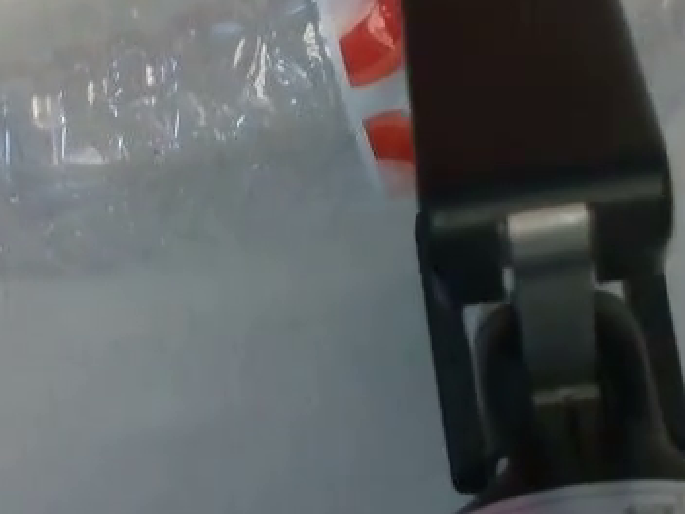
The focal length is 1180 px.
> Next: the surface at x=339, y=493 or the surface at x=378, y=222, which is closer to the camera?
The surface at x=378, y=222
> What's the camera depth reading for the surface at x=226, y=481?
41.2 cm
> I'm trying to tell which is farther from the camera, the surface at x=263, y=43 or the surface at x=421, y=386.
The surface at x=421, y=386
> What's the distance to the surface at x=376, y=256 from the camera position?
35.2 cm
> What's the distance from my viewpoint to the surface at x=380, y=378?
38.1 cm
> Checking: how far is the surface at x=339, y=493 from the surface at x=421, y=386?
5.8 cm
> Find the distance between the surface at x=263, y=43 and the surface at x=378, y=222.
9.9 cm
